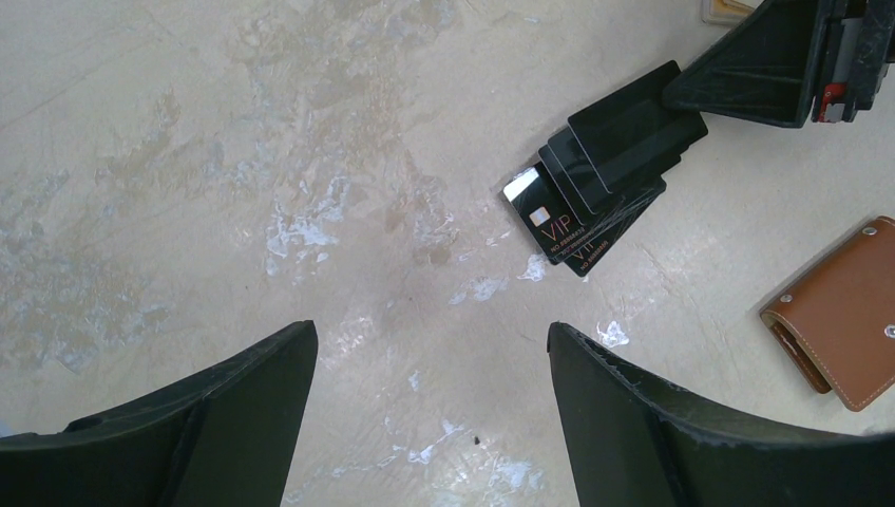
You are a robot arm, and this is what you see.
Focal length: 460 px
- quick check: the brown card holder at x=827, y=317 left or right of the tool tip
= right
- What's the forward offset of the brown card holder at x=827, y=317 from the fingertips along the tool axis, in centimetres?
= 8.0
